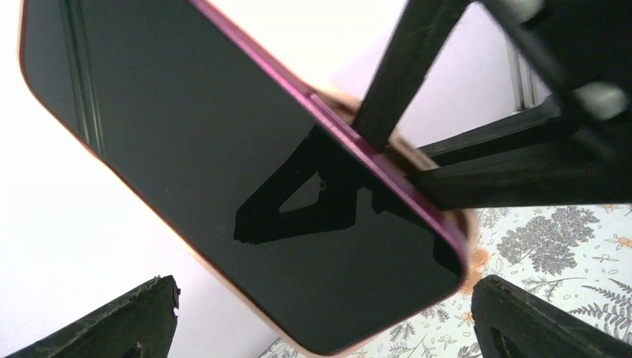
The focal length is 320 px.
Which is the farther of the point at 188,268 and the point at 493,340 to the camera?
the point at 188,268

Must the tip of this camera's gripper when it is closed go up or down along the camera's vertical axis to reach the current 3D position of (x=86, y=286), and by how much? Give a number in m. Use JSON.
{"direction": "down", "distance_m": 0.087}

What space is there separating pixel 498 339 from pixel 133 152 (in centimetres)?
11.9

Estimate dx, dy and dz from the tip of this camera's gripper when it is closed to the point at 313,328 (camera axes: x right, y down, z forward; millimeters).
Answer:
(-3, 13, 7)

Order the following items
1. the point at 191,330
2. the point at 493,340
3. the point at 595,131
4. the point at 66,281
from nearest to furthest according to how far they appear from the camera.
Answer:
the point at 595,131, the point at 493,340, the point at 66,281, the point at 191,330

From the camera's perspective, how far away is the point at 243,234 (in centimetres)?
9.8

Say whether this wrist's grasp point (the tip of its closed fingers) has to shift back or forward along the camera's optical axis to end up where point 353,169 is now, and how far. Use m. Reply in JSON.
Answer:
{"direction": "back", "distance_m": 0.018}

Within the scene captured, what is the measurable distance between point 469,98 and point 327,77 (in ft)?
1.024

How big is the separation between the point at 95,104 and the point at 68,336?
73 millimetres

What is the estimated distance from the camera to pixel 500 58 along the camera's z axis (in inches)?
23.75

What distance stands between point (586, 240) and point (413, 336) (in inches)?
9.96

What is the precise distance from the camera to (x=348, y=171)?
7.8cm

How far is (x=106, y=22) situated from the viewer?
0.087 m

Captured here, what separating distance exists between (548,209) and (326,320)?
19.36 inches

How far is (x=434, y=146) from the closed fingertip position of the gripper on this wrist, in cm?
5.5

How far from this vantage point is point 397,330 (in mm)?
435

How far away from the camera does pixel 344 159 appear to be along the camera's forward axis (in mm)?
77

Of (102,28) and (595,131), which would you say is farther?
(102,28)

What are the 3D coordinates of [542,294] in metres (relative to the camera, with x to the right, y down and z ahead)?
(0.272, 0.140, 0.385)

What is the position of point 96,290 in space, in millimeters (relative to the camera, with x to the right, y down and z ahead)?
(-254, 129, 367)

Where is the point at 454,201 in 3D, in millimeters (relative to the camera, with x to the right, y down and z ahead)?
(33, 5, 77)

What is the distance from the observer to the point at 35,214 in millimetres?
317

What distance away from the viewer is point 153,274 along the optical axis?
39.5cm

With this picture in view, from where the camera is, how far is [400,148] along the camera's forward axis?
0.269ft

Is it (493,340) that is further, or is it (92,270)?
(92,270)

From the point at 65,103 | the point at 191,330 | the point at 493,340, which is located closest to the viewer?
the point at 493,340
